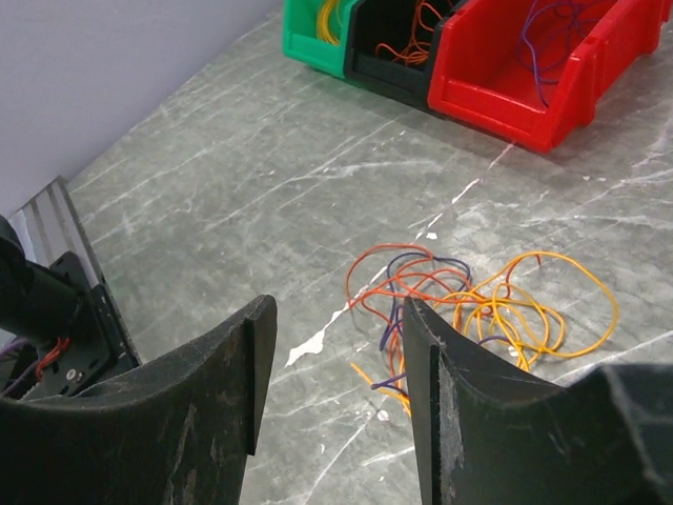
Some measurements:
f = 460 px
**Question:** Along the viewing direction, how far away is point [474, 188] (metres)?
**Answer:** Point [474, 188] sits about 0.368 m away.

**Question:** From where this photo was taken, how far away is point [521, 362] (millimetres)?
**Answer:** The depth is 280 mm.

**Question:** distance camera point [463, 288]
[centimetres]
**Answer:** Approximately 32.4 cm.

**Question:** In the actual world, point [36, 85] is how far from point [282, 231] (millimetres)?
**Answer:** Around 439 mm, point to point.

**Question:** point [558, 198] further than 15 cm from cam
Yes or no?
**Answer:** yes

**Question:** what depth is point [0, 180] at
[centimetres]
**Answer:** Approximately 65.0 cm.

